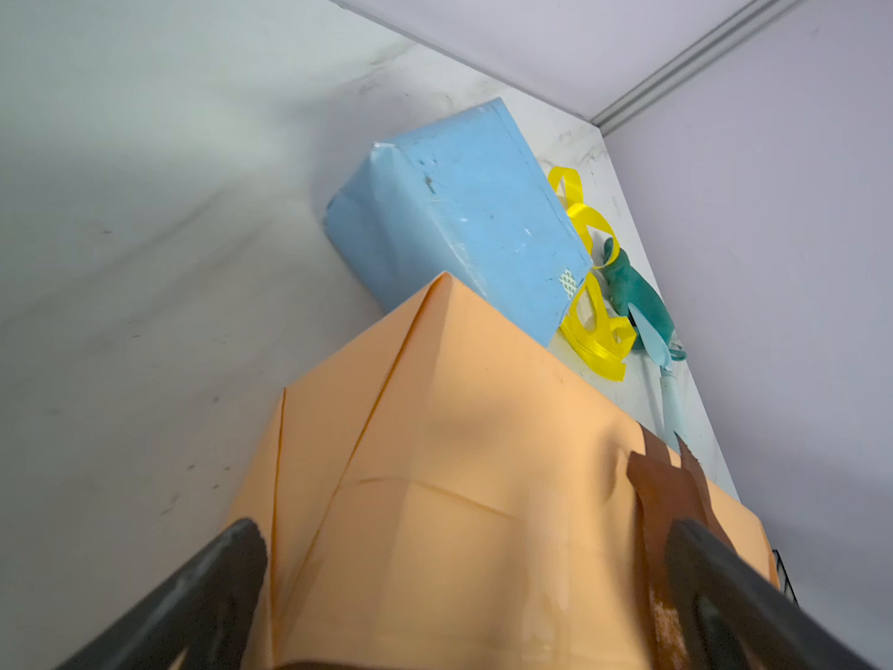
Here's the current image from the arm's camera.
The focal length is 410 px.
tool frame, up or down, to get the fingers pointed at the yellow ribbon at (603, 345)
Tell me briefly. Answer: Go down.
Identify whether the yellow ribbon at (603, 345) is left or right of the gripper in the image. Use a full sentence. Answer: Measured against the claw, the yellow ribbon at (603, 345) lies right.
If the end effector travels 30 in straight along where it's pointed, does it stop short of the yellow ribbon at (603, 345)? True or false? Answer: false
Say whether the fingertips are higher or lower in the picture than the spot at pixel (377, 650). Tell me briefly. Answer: In the picture, the fingertips appear higher than the spot at pixel (377, 650).
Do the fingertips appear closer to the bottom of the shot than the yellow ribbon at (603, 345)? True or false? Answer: True.
